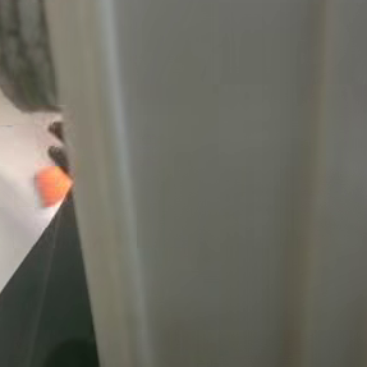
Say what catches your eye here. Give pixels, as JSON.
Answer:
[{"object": "box", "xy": [265, 159]}]

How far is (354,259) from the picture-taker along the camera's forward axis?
0.063 meters

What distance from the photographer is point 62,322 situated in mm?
61

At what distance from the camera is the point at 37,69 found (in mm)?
60

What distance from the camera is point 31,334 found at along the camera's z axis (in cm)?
6.0

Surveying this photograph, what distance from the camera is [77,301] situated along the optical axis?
63 millimetres

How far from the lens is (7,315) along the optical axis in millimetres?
63
